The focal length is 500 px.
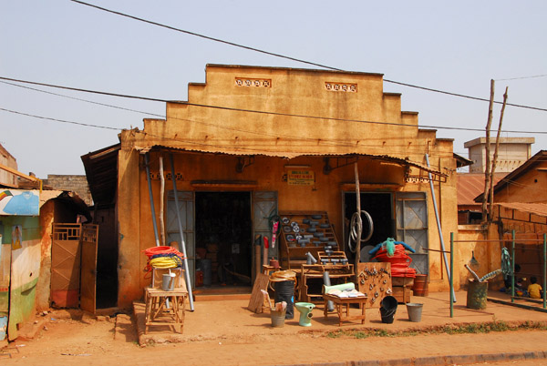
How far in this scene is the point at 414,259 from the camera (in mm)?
13719

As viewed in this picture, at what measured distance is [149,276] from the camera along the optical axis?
39.1ft

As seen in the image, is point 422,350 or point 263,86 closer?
point 422,350

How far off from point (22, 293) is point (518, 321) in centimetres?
1025

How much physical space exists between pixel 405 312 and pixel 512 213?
20.1ft

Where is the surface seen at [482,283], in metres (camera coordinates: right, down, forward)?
(4.81, 2.32, 11.45)

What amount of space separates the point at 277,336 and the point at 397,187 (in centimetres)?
648

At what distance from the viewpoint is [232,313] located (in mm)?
10852

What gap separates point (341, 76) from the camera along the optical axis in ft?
45.5

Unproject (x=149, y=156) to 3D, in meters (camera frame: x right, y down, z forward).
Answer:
(-3.01, -0.65, 12.02)

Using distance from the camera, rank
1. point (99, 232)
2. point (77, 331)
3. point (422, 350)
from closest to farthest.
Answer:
point (422, 350)
point (77, 331)
point (99, 232)

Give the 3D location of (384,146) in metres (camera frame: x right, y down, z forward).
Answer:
(3.11, -1.04, 13.98)

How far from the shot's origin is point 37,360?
7.92m

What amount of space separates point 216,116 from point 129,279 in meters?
4.64

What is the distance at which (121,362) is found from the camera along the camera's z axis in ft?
25.0

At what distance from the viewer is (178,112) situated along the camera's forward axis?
12688mm

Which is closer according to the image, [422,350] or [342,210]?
[422,350]

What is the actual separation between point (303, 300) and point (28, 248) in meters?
6.11

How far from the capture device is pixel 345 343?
29.1 feet

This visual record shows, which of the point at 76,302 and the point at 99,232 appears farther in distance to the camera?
the point at 99,232

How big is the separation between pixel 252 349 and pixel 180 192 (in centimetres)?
529

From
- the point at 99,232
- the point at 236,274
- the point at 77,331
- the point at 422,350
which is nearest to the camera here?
the point at 422,350

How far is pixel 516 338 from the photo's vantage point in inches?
383
